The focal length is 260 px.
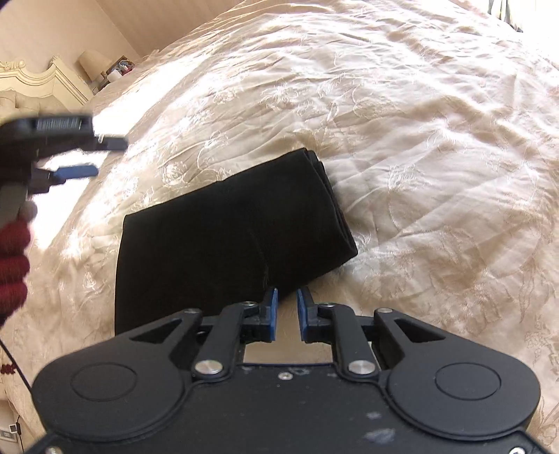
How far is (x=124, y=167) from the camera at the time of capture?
1.657ft

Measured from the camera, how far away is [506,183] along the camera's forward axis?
0.625ft

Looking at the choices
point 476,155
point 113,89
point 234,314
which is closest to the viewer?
point 234,314

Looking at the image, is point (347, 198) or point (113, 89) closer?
point (347, 198)

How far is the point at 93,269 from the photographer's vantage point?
37.6cm

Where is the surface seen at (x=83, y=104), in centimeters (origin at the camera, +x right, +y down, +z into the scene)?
(-133.6, -82.1, 116.8)

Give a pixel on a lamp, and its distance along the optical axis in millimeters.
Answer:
[94, 66], 1196 millimeters

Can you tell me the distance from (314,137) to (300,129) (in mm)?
27

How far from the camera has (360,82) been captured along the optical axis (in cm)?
34.2

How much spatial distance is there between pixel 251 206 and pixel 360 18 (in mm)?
609

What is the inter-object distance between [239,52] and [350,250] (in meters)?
0.651

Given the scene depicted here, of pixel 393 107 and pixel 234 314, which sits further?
pixel 393 107

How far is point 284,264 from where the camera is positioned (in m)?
0.242

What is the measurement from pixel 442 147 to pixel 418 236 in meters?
0.115

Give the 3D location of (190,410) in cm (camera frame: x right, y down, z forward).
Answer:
(-2.0, 3.7, 4.1)

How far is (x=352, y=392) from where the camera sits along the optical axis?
0.157 ft

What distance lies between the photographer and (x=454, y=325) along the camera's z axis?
16.9 centimetres

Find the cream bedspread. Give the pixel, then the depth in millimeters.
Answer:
(419, 140), 259 millimeters

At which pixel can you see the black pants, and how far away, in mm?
[231,238], 269 mm

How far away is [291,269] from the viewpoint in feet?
0.782
